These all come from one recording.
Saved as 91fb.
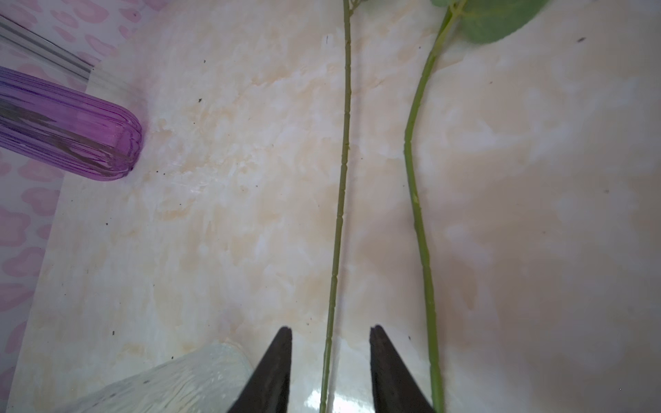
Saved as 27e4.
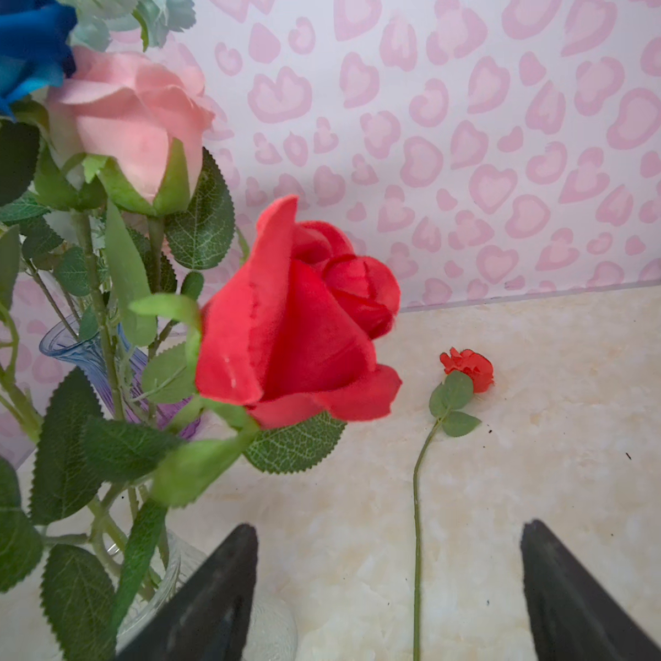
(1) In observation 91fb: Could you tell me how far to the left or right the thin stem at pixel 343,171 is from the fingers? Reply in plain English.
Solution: 0.013m right.
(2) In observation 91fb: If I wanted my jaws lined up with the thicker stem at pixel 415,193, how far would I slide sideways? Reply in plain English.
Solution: It's 0.055m right.
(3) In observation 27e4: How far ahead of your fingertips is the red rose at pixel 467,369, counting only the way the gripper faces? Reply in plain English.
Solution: It's 0.367m.
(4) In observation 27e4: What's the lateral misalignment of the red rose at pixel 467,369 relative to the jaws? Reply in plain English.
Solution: Estimate: 0.116m right.
